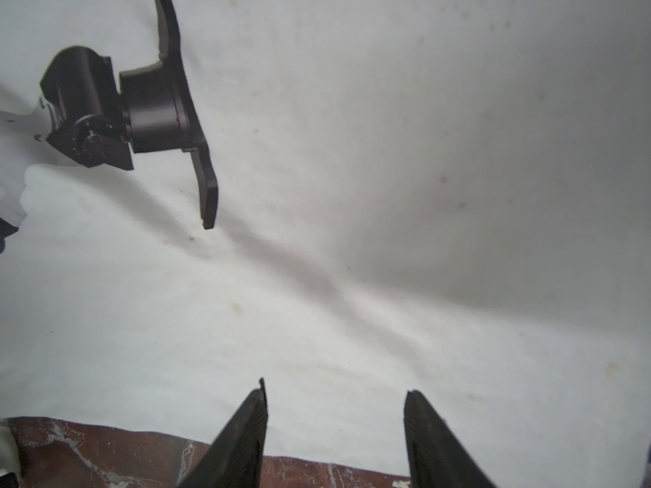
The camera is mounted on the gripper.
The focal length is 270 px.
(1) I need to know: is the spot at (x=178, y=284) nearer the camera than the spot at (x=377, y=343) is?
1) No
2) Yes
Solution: 1
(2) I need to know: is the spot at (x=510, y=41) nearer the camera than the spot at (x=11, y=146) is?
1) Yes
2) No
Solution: 1
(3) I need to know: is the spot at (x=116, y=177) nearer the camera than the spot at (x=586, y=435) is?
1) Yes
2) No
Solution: 2
